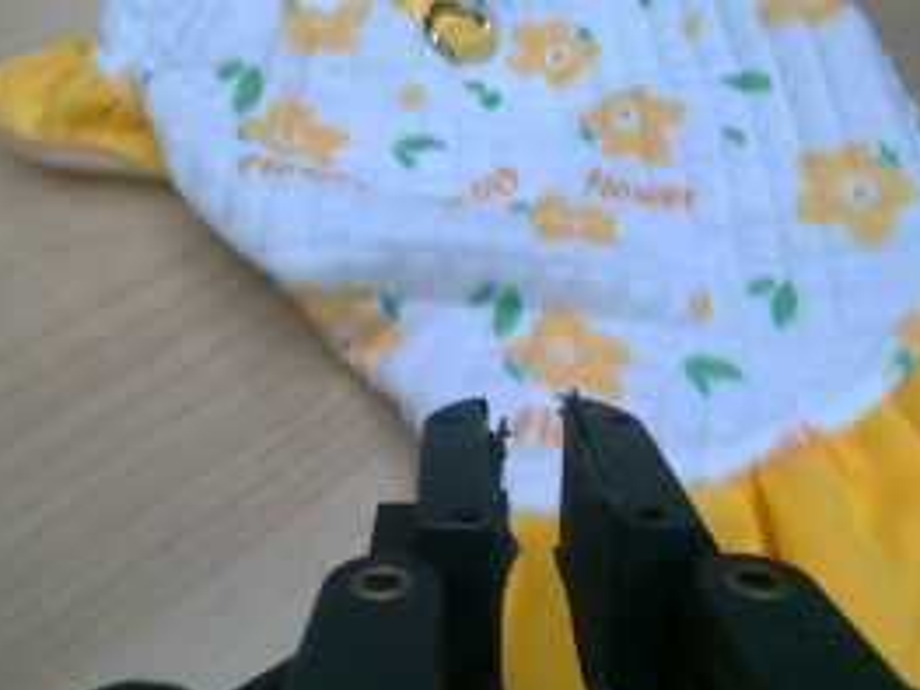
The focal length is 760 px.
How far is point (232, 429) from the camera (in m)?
0.173
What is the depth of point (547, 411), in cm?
16.5
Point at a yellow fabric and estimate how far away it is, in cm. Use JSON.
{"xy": [57, 113], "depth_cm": 20.4}
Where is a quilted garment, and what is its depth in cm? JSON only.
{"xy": [655, 215], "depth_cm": 20.0}
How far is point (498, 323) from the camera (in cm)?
17.6
